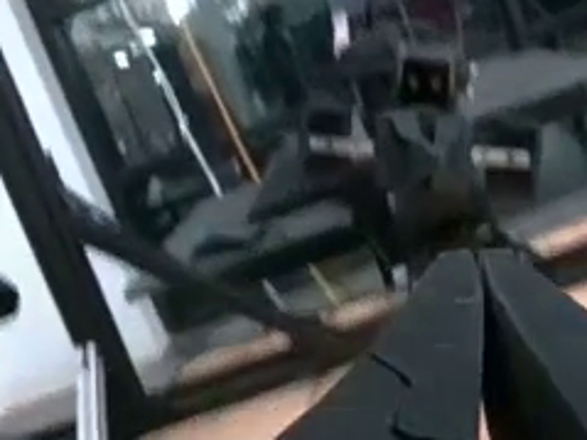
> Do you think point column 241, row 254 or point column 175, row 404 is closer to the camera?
point column 175, row 404
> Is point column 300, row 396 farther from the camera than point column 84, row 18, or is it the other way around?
point column 84, row 18
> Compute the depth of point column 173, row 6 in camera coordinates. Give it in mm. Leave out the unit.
3823
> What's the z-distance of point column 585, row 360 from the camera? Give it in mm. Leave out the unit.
70
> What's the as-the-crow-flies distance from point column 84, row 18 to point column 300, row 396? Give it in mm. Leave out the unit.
3446
